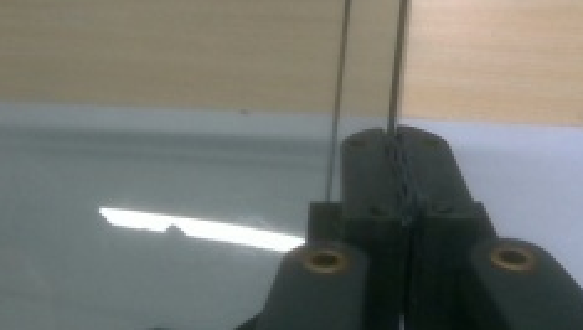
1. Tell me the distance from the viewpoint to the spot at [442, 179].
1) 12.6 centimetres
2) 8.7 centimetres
2
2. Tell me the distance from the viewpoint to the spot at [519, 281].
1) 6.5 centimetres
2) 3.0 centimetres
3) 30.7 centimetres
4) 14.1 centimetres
1
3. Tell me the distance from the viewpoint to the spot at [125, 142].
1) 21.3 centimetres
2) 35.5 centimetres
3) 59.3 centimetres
1
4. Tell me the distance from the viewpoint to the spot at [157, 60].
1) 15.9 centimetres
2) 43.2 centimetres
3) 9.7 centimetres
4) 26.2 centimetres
4
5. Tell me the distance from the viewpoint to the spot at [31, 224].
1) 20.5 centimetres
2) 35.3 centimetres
1
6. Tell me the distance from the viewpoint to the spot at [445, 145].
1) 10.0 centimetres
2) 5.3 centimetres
1
